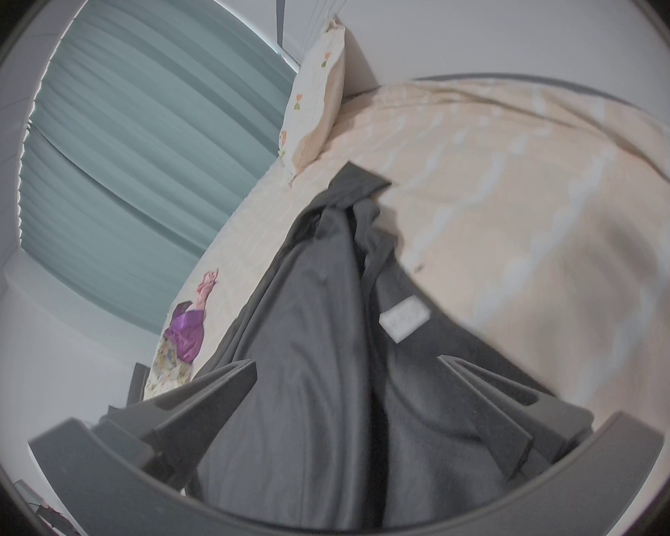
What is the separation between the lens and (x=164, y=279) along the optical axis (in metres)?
1.603

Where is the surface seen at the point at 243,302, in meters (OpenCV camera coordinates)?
(-0.170, 0.064, 0.344)

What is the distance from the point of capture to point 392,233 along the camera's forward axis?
0.184 meters

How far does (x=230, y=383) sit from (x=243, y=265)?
41.3cm

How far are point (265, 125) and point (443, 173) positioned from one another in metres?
1.440

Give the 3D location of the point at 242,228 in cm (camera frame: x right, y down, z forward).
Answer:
(-32.4, -13.9, 64.9)

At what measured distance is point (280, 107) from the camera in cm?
109.3

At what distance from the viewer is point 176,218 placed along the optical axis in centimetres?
132.4

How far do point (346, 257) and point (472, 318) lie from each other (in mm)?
118

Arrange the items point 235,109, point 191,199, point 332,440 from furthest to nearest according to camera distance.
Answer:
1. point 191,199
2. point 235,109
3. point 332,440

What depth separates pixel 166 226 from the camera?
1.329 metres

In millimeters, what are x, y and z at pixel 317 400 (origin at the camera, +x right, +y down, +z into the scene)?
(-15, 109, 145)

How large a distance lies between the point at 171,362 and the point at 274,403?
441 mm

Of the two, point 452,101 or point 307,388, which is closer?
point 307,388

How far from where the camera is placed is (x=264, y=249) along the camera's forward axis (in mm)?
391

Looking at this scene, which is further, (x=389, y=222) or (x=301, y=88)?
(x=301, y=88)

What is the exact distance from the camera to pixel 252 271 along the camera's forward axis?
384 mm

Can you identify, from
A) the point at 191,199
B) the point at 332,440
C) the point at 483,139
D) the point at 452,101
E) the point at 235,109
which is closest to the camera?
the point at 332,440

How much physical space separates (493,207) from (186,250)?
201.5 cm

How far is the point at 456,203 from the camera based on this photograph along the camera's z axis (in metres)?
0.151

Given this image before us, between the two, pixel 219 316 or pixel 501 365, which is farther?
pixel 219 316

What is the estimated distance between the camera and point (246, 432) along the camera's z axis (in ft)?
0.586

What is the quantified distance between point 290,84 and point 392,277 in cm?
155.5
